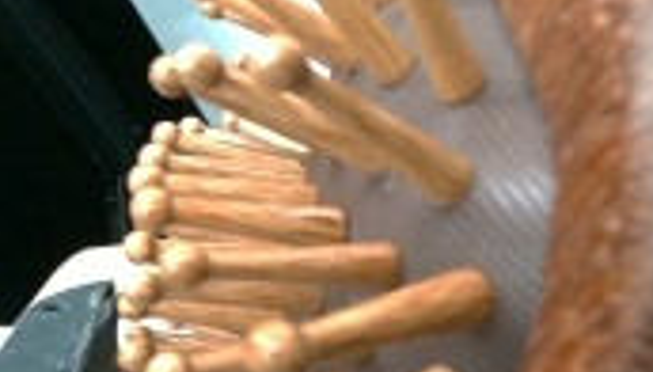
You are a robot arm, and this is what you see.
* **Euclidean distance the spot at pixel x=115, y=123 to the brush seen at x=586, y=256:** 142.7 cm
* **d(the spot at pixel x=571, y=142, the spot at pixel x=9, y=233):** 152.1 cm
* **est. distance the spot at pixel x=51, y=100 to the spot at pixel x=81, y=17:** 14.9 cm
* **line length the spot at pixel x=525, y=248 to the spot at pixel x=563, y=316:** 0.5 cm
* **proximity winner the brush seen at x=586, y=256 vs the spot at pixel x=51, y=100:** The brush seen at x=586, y=256
* **camera proximity the spot at pixel x=563, y=316 vs the spot at pixel x=81, y=17:** The spot at pixel x=563, y=316
* **the spot at pixel x=525, y=248 vs the spot at pixel x=115, y=123 nearer camera:** The spot at pixel x=525, y=248
